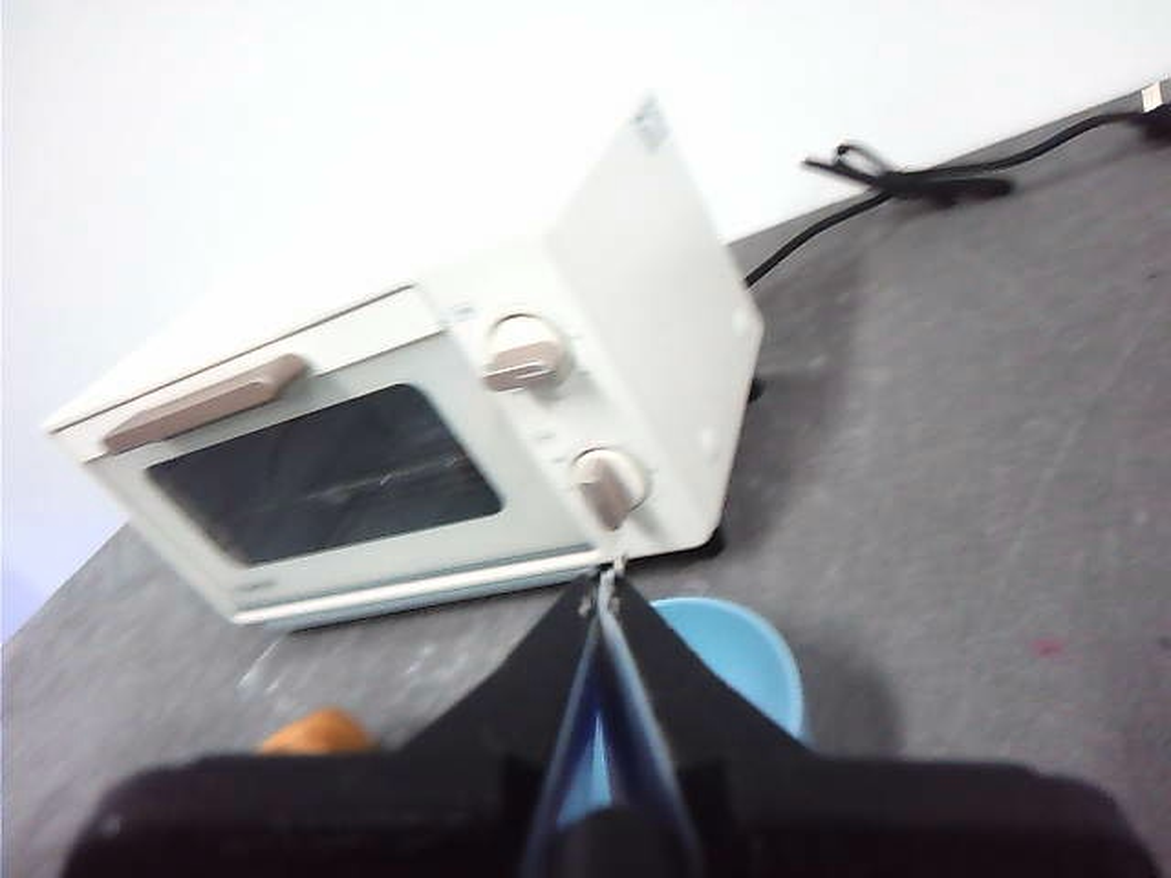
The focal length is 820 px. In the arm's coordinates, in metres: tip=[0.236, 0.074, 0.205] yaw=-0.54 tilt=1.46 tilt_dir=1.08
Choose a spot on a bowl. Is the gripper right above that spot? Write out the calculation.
Bowl: pixel (743, 661)
Where the gripper would land: below the image
Gap right in the image ≈ -0.006 m
Gap up in the image ≈ 0.133 m
Image right, in the arm's axes = (cos(yaw), sin(yaw)) = (cos(-0.54), sin(-0.54)) = (0.858, -0.514)
Image up, in the arm's axes = (-sin(yaw), cos(yaw)) = (0.514, 0.858)
Move = gap right × image right + gap up × image up = -0.006 × (0.858, -0.514) + 0.133 × (0.514, 0.858) = (0.063, 0.117) m
Target = tip + move = (0.236, 0.074) + (0.063, 0.117) = (0.299, 0.191) m
Length of the move = √(0.063² + 0.117²) = 0.133 m
Lined up (within 0.02 m)? 0.133 ≥ 0.02, so no
